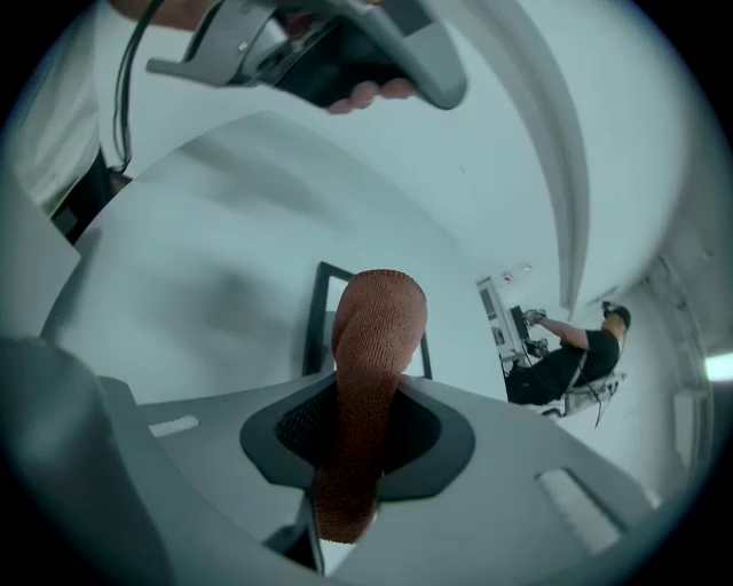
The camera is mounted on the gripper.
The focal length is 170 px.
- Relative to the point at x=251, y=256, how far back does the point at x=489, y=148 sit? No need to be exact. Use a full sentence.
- The offset in depth of the point at x=489, y=148 relative to the point at x=251, y=256 is 325 mm.
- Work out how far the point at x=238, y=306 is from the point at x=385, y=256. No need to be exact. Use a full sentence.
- The actual distance between the point at x=238, y=306 and the point at x=385, y=256 is close to 266 mm.
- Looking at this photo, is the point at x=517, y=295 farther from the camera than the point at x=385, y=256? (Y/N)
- Y.
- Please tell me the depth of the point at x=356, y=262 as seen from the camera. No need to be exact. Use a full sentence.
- The point at x=356, y=262 sits 279 mm from the camera.
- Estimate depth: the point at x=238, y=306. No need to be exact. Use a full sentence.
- In camera coordinates, the point at x=238, y=306 has a depth of 146 mm.
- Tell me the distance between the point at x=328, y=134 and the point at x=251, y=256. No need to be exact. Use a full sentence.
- The distance from the point at x=328, y=134 to the point at x=251, y=256 is 602 mm.
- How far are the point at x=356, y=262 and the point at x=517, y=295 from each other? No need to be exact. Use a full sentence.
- The distance separating the point at x=356, y=262 and the point at x=517, y=295 is roughly 1842 mm.
